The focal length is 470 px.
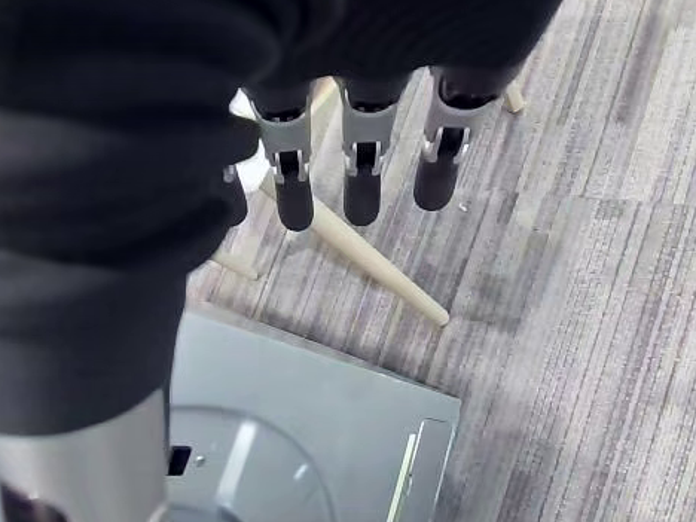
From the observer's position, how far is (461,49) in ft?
0.29

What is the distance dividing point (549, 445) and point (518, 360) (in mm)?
97

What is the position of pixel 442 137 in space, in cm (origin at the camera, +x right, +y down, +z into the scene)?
(2.9, -3.8, 15.5)

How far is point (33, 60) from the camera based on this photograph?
4.1 cm

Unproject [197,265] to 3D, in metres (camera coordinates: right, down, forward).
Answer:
(-0.021, 0.001, 0.063)

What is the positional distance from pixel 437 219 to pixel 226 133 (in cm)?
65.1

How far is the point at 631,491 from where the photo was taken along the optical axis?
1.592ft

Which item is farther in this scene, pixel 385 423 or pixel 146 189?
pixel 385 423

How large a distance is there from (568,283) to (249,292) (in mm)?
482

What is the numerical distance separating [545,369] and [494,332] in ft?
0.23

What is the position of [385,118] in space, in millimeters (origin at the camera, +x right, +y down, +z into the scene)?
(12, -47, 162)

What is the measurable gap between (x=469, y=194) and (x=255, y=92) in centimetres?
60.6

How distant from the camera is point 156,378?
6.5 cm

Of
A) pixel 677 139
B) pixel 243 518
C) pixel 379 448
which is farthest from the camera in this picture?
pixel 677 139

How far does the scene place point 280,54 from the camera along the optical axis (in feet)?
0.22

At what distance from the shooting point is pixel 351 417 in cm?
36.4

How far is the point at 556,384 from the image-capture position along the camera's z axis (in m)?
0.55

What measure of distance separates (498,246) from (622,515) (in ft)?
1.05

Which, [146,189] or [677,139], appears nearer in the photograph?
[146,189]

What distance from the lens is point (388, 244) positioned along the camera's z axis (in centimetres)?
71.2

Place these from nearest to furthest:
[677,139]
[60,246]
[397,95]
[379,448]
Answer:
[60,246]
[397,95]
[379,448]
[677,139]

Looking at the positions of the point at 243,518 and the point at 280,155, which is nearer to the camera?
the point at 280,155

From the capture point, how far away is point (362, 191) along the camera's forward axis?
0.19m
